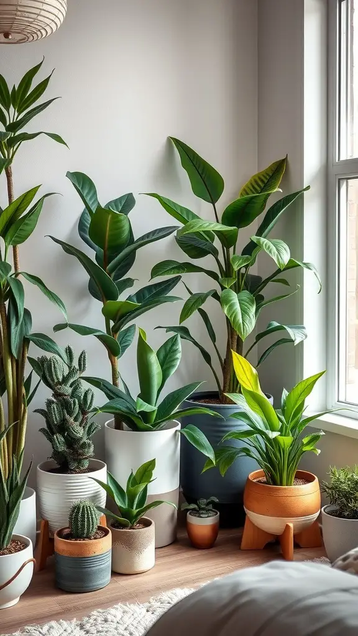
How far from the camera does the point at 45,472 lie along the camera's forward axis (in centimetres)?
249

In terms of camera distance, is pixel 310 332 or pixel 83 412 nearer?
pixel 83 412

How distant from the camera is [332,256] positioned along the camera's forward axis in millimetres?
3025

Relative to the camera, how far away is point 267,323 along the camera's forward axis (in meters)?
3.29

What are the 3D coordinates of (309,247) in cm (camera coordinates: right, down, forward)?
(58, -32, 301)

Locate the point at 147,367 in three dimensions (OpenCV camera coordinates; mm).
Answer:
(-120, 192, 2574)

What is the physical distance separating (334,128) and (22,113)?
4.46 ft

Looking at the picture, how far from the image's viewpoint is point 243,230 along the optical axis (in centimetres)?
330

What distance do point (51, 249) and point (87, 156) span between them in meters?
0.44

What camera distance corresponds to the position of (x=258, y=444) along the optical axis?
2580 mm

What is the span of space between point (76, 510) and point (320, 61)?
2172mm

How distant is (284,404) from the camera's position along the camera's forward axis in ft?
8.66

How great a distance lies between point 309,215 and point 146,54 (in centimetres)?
103

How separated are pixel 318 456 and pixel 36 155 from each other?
69.8 inches

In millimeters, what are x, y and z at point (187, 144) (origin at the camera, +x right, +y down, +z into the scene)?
(40, -822, 3176)

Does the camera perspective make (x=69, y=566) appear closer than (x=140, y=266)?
Yes

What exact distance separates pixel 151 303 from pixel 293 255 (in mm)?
776

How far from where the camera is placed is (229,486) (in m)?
2.82

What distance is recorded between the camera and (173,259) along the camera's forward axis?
315cm

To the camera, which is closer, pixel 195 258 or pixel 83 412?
pixel 83 412

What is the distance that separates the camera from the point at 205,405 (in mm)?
2799
